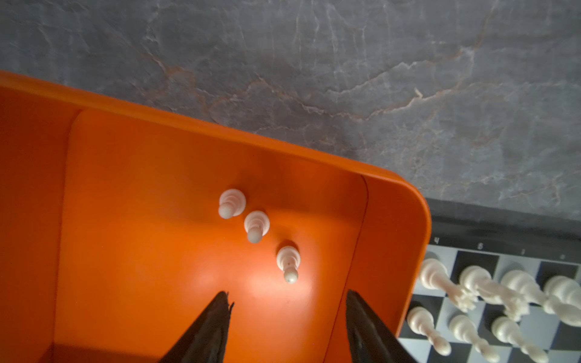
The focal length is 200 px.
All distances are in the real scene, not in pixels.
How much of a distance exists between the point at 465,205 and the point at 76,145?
252 mm

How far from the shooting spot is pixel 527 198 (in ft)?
0.487

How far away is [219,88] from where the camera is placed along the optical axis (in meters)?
0.121

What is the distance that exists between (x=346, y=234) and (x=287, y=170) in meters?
0.057

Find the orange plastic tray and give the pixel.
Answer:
(31, 188)

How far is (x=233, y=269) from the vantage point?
0.441 feet

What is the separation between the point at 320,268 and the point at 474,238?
101mm

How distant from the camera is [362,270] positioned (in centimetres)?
12.4

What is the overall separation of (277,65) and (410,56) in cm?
8.3

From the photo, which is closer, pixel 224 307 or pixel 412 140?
pixel 224 307

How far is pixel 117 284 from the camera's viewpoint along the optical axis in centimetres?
13.0

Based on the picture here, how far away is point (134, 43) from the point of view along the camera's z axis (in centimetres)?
11.4

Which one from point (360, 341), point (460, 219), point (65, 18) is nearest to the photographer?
point (360, 341)

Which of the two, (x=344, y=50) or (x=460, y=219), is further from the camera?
(x=460, y=219)

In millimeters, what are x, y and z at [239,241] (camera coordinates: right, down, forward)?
(-32, 35, 132)

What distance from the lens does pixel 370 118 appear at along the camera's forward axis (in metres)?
0.131

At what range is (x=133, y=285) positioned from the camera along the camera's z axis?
0.429 feet

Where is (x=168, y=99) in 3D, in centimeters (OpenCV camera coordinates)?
(-7.0, -4.7, 11.9)
